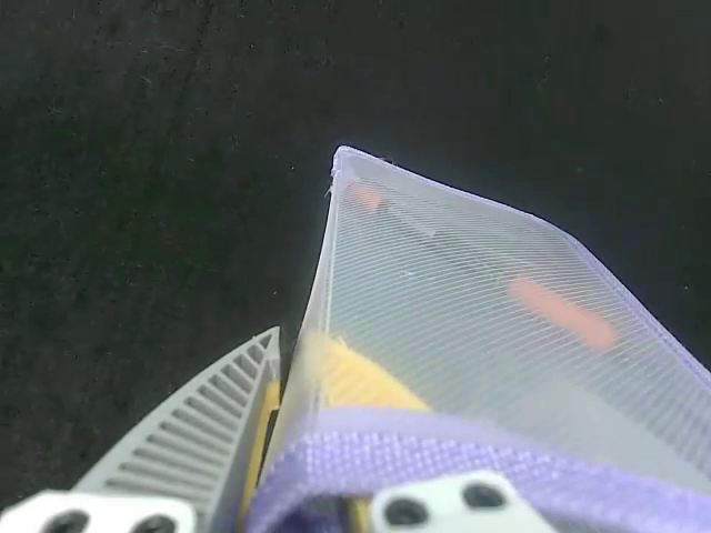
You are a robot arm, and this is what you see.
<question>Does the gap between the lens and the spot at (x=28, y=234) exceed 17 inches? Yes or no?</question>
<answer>no</answer>
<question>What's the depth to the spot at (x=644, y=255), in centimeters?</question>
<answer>28.5 centimeters</answer>
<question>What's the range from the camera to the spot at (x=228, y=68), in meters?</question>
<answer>0.253 meters</answer>
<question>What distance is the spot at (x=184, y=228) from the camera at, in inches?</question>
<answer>9.7 inches</answer>
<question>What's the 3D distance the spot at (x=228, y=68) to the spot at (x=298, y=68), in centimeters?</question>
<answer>3.5 centimeters</answer>
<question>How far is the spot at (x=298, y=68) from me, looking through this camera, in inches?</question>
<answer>10.2 inches</answer>
